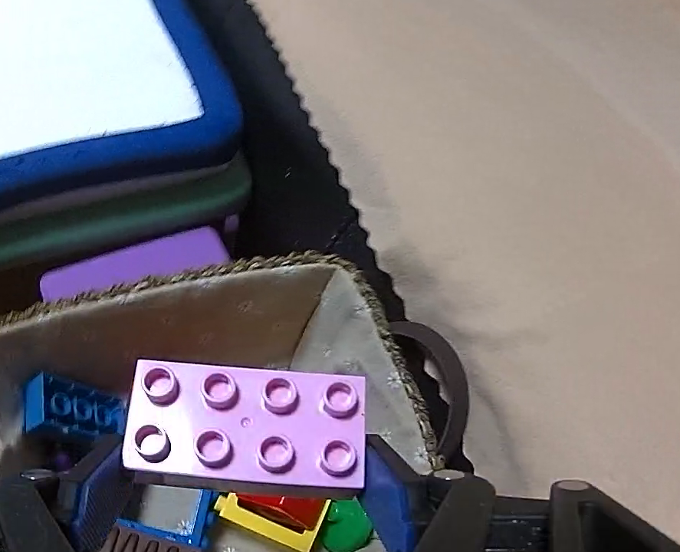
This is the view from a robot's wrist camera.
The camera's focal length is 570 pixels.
estimated depth of the blanket-covered couch @ column 588, row 198 - 32.4 cm
measured distance the woven basket @ column 166, row 284 to the pink eight-stud brick @ column 247, row 428 - 17.6 cm
depth at the pink eight-stud brick @ column 247, row 428 - 13.2 cm
direct distance the blanket-covered couch @ column 588, row 198–the blue brick @ column 70, row 409 - 32.5 cm
camera proximity pixel column 158, row 238 vs the woven basket @ column 166, row 284 - The woven basket @ column 166, row 284
nearer the camera, pixel column 549, row 36 or pixel column 612, row 286 - Pixel column 612, row 286
the blue brick @ column 70, row 409 camera range - 28.3 cm
